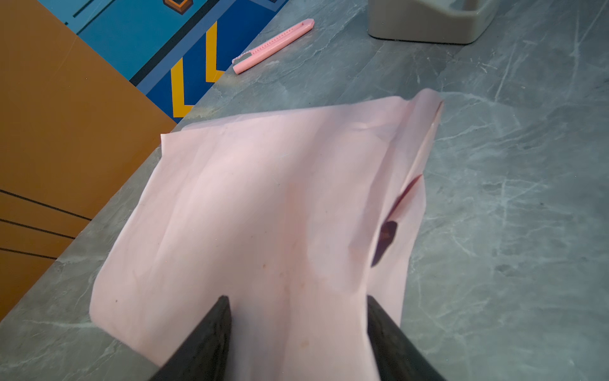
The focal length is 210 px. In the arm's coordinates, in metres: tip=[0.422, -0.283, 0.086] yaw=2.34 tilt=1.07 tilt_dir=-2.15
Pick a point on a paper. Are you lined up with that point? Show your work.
Paper: at (271, 195)
Where the gripper would land if lowered straight down: (295, 310)
Error right in the image ≈ -0.013 m
Error up in the image ≈ 0.056 m
Image right, in the arm's axes = (cos(yaw), sin(yaw)) = (cos(2.34), sin(2.34)) = (-0.696, 0.718)
Image up, in the arm's axes = (-sin(yaw), cos(yaw)) = (-0.718, -0.696)
Move = error right · image right + error up · image up = -0.013 · (-0.696, 0.718) + 0.056 · (-0.718, -0.696) = (-0.031, -0.048) m
New position = tip + move = (0.422, -0.283) + (-0.031, -0.048) = (0.391, -0.331) m
Distance to move = √((-0.031)² + (-0.048)²) = 0.057 m
Lined up (within 0.02 m)? 0.057 ≥ 0.02, so no
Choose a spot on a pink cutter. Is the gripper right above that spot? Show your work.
Pink cutter: at (254, 56)
Where the gripper would land if lowered straight down: (295, 310)
Error right in the image ≈ -0.085 m
Error up in the image ≈ 0.335 m
Image right, in the arm's axes = (cos(yaw), sin(yaw)) = (cos(2.34), sin(2.34)) = (-0.696, 0.718)
Image up, in the arm's axes = (-sin(yaw), cos(yaw)) = (-0.718, -0.696)
Move = error right · image right + error up · image up = -0.085 · (-0.696, 0.718) + 0.335 · (-0.718, -0.696) = (-0.181, -0.294) m
New position = tip + move = (0.422, -0.283) + (-0.181, -0.294) = (0.241, -0.577) m
Distance to move = √((-0.181)² + (-0.294)²) = 0.345 m
Lined up (within 0.02 m)? 0.345 ≥ 0.02, so no
